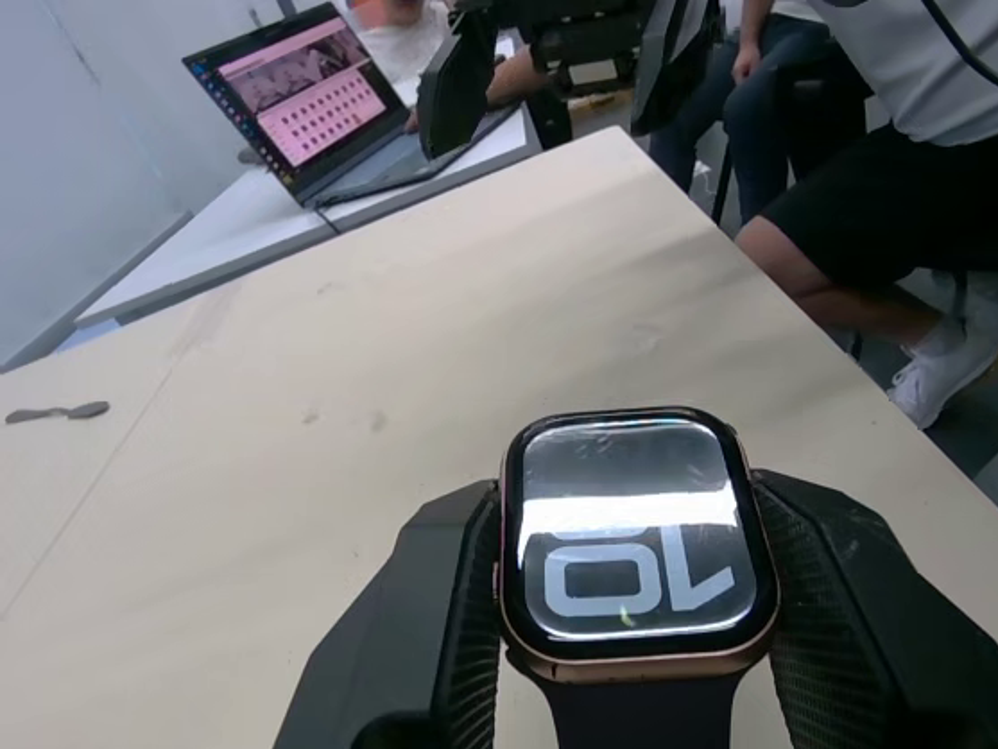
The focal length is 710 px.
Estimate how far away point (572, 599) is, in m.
0.09
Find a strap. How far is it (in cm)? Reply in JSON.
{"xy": [642, 748], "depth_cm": 8.3}
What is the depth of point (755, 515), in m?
0.09
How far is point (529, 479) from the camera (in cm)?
10.0
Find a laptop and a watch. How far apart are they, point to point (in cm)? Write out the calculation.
Laptop: at (300, 88), depth ≈ 127.7 cm
Watch: at (638, 595), depth ≈ 8.4 cm
Gap across the image ≈ 81.9 cm
Depth gap = 127.7 - 8.4 = 119.3 cm
Total distance = √(gap across the image² + depth gap²) = √(81.9² + 119.3²) = 144.7 cm
